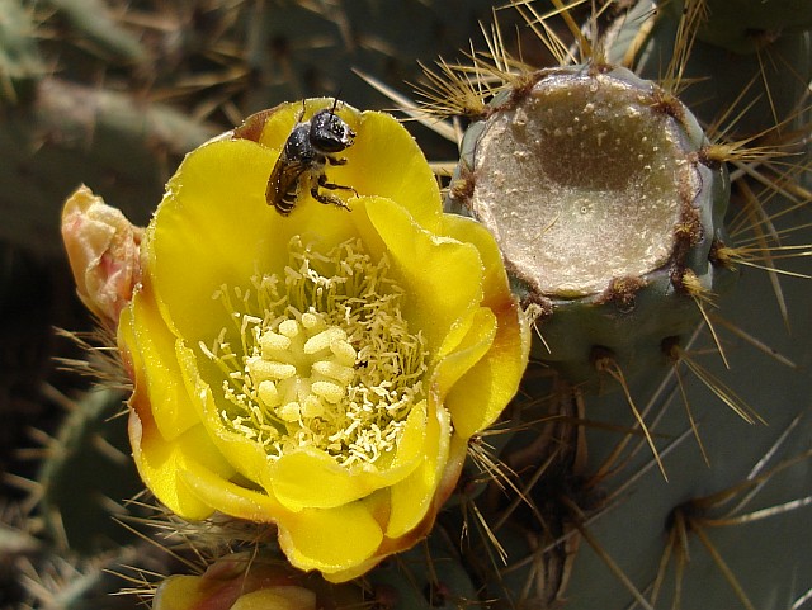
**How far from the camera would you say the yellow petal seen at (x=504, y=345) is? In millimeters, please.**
approx. 186 mm

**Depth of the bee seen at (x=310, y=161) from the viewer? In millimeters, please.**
approx. 195 mm

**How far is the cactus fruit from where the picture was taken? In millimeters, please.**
approx. 204 mm

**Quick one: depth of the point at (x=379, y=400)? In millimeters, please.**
approx. 209 mm

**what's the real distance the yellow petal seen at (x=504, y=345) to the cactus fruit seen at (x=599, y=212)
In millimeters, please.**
approx. 27 mm

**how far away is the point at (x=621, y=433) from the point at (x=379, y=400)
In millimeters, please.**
approx. 35 mm

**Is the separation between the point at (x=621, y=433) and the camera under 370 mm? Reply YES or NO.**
YES

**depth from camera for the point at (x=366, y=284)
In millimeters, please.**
approx. 214 mm

